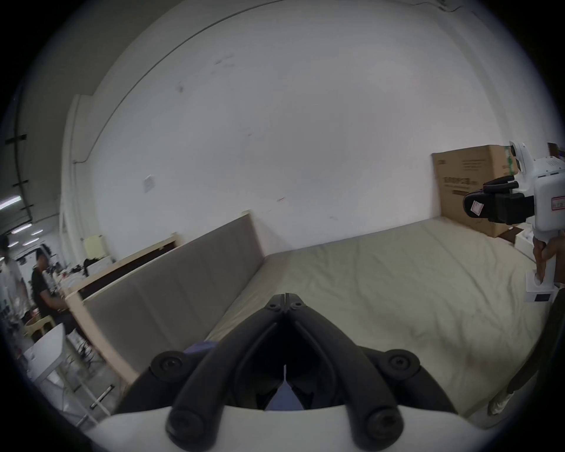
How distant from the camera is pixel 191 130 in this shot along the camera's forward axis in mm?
1185

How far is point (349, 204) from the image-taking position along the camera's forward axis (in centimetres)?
110.9

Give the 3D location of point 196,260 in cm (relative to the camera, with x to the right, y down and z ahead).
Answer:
(-34.6, 13.8, 60.8)

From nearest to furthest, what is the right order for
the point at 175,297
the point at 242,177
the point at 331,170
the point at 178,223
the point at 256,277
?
the point at 175,297
the point at 256,277
the point at 331,170
the point at 242,177
the point at 178,223

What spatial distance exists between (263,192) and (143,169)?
1501 millimetres

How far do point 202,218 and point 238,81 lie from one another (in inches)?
48.29

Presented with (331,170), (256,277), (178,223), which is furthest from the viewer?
(178,223)

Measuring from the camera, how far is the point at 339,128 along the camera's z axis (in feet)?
3.250

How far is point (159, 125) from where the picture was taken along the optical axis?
1.228 metres

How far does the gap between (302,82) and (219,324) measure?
5.185 feet

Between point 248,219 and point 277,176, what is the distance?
0.367 meters

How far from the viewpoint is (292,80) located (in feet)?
3.106

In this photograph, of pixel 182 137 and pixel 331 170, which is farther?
pixel 182 137

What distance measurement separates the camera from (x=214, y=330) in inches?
22.05

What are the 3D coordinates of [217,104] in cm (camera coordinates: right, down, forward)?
(-54.0, -101.8, 109.1)

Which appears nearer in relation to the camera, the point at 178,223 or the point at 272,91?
the point at 272,91

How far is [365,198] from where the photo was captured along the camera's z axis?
1.075 m

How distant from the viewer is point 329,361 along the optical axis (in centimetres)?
5.0

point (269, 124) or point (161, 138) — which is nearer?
point (269, 124)

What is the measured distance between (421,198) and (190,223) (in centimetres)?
196.8

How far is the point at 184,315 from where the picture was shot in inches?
18.32

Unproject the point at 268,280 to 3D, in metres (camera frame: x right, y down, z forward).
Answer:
(-0.077, 0.296, 0.890)

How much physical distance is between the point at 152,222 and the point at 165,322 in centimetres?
163.3
